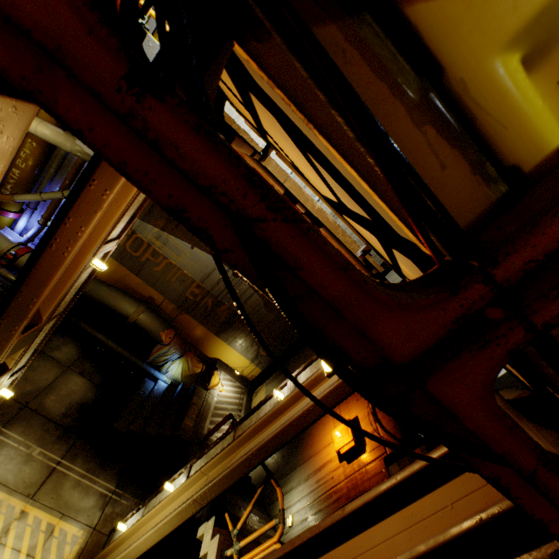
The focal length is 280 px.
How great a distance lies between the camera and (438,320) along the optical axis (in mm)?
631

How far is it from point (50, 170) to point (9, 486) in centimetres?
887

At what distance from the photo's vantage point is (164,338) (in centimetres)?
1010

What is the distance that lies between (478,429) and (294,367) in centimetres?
1022

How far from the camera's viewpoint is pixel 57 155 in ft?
30.0

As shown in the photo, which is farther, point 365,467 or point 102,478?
point 102,478

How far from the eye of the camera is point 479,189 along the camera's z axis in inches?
26.8

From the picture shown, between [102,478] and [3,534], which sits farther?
[102,478]

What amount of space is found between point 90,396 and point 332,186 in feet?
32.1

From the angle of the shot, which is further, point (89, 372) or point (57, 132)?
point (89, 372)

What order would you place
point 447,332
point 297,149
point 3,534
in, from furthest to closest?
1. point 3,534
2. point 297,149
3. point 447,332

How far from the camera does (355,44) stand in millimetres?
582

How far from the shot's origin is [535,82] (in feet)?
1.98

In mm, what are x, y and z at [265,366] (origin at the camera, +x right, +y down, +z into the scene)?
(-579, 3717, 11953)

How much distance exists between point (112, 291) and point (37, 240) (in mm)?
4000

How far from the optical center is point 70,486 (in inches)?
257

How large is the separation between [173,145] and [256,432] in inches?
185

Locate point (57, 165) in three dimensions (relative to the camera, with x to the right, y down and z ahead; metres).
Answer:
(-7.36, -3.77, 9.25)

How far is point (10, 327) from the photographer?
3256mm

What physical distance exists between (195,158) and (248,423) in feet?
17.4

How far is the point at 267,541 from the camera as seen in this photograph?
3.95 metres

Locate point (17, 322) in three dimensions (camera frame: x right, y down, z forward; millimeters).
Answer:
(-3027, 500, 3234)

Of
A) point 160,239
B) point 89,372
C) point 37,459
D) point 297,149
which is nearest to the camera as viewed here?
point 297,149
